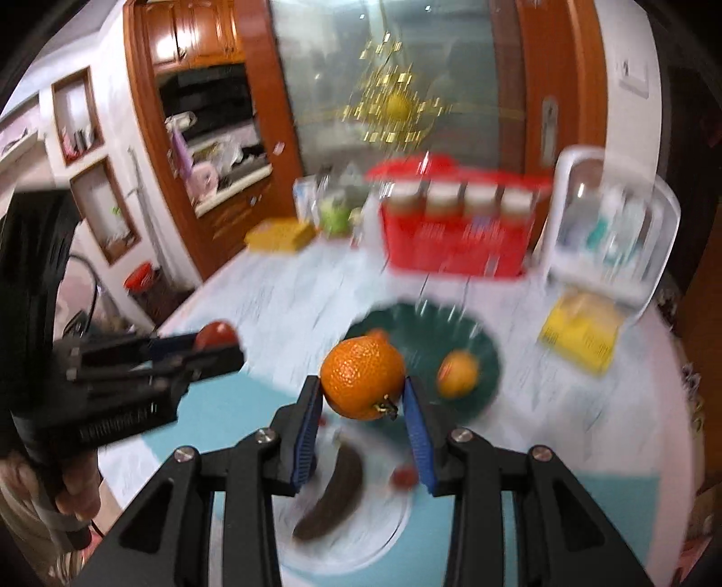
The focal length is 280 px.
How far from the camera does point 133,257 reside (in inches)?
47.56

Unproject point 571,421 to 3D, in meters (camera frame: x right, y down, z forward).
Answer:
(0.294, 0.156, 0.281)

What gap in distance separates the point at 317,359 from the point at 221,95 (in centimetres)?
229.1

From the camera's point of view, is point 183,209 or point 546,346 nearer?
point 546,346

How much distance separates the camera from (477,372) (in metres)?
0.331

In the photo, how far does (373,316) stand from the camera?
18.00 inches

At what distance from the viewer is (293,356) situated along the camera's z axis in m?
0.445

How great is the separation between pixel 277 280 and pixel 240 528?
0.609 metres

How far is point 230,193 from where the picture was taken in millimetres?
1392

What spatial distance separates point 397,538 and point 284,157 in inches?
35.04

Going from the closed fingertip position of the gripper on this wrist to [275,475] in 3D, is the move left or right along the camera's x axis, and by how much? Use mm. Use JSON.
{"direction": "left", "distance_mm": 25}

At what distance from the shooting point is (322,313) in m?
0.514

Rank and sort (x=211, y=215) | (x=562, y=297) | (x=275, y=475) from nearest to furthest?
1. (x=275, y=475)
2. (x=562, y=297)
3. (x=211, y=215)

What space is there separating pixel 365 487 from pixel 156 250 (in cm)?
163.5

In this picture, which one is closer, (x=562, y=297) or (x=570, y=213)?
(x=570, y=213)

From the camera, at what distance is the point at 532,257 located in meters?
0.559

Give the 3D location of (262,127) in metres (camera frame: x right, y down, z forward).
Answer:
(-0.297, -0.544, 0.651)

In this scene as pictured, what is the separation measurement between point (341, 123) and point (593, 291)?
2.257ft

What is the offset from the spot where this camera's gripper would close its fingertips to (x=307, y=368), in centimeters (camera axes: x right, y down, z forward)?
(-8.8, 5.6, 29.5)

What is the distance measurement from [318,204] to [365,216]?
0.467ft

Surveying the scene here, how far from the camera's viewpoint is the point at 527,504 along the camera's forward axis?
5.3cm

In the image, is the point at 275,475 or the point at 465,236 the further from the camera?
the point at 465,236

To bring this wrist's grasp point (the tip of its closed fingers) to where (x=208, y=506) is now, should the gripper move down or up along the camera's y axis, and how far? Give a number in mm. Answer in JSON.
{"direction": "down", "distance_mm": 22}

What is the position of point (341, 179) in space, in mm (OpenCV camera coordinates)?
(-51, -320, 623)

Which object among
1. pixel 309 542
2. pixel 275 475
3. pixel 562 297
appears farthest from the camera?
pixel 562 297

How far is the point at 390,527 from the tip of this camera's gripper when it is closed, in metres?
0.237

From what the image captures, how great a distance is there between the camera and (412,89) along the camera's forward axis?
471 millimetres
